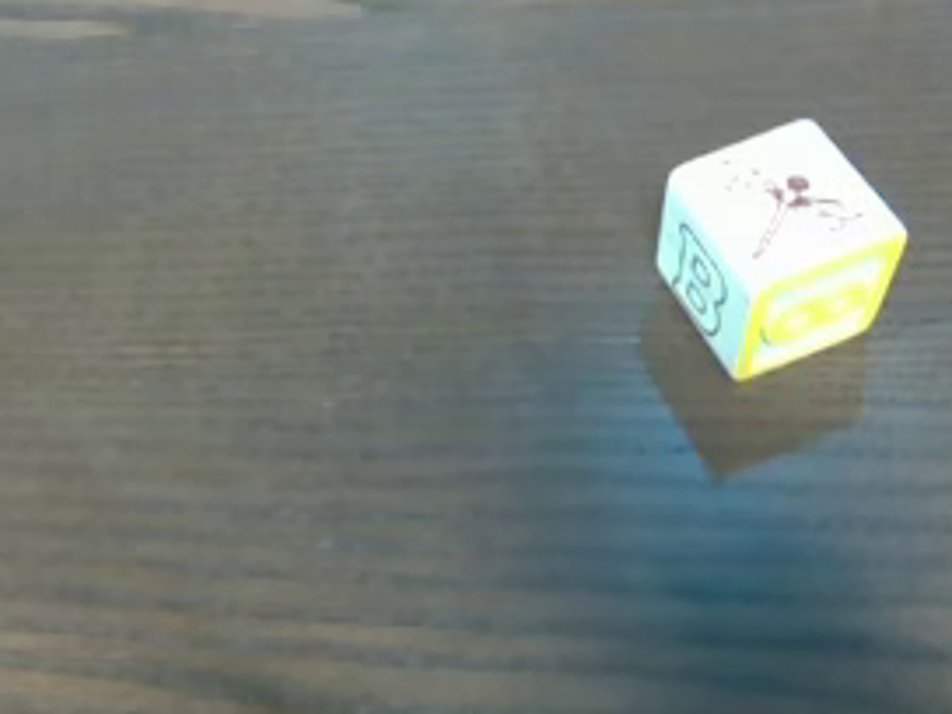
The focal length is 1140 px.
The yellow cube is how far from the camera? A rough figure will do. 193 millimeters
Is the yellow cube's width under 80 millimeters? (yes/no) yes
